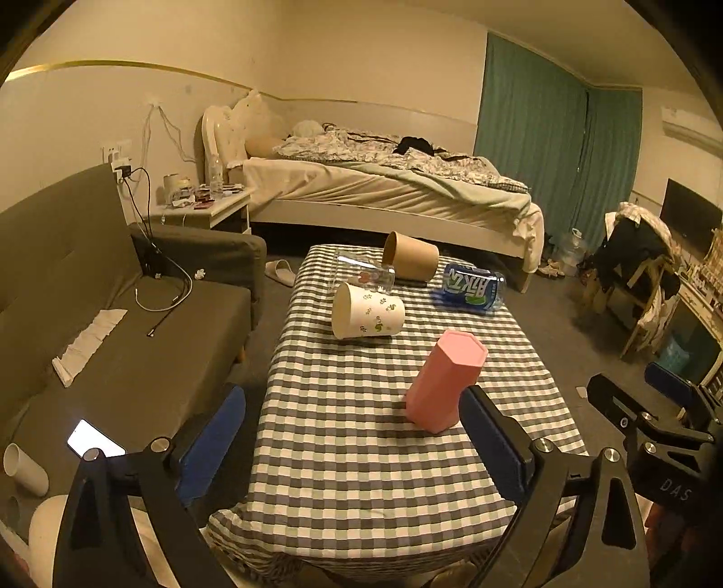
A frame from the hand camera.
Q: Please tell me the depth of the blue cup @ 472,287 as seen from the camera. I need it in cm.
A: I'd say 43.5cm.
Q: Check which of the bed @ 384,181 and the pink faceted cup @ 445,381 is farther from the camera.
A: I'd go with the bed.
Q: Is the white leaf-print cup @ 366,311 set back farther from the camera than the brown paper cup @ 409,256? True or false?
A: False.
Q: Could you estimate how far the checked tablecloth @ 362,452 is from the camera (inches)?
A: Depth: 9.3in.
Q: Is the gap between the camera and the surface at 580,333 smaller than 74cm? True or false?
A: False.
